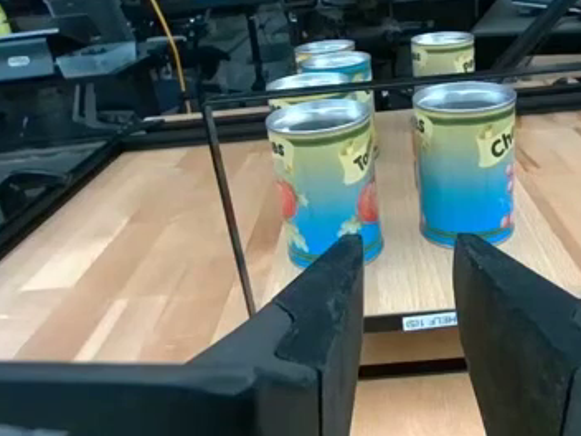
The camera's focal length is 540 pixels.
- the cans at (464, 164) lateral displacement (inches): right 2.3
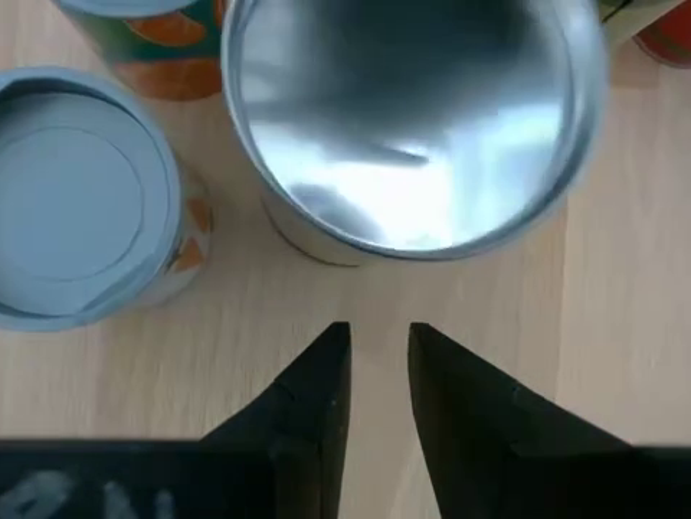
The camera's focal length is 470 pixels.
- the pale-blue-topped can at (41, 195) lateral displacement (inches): left 3.3
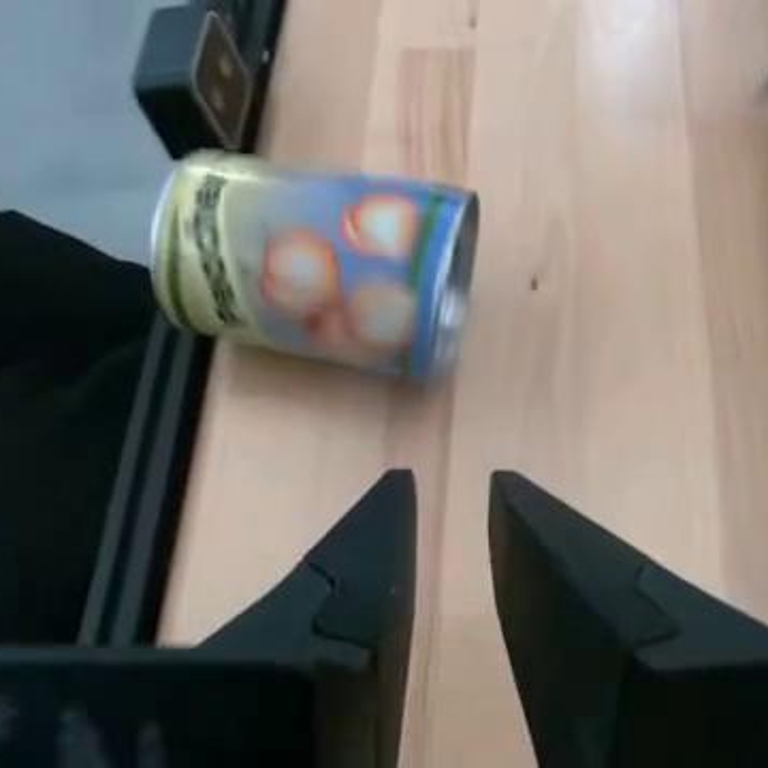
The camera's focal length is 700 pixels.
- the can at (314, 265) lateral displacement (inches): left 1.4
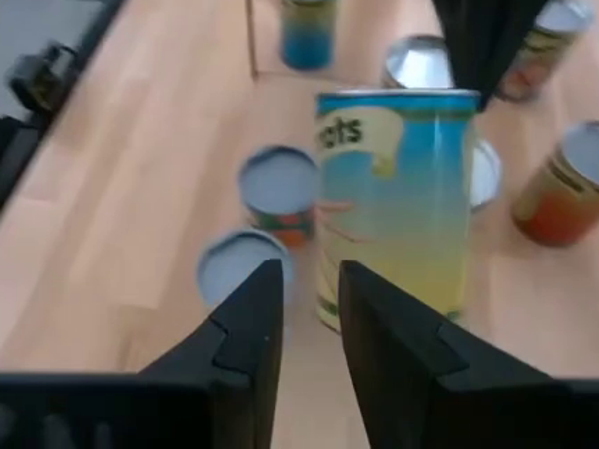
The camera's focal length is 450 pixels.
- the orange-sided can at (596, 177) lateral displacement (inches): right 9.3
